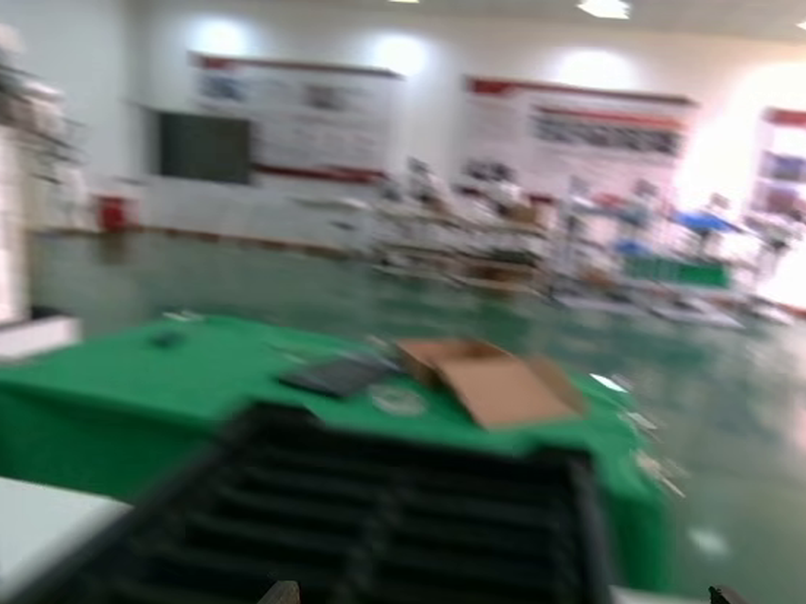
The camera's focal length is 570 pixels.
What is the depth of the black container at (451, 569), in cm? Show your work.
Physical size ~ 35.2 cm
Opposite edges: (78, 552), (608, 552)
Size in pixels = 608 - 78 = 530 px
Depth = focal length * physical size / size in pixels = 570 * 35.2 / 530 = 37.9 cm
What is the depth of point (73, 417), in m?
0.968
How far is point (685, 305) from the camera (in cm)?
709.6
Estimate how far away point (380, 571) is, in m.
0.403
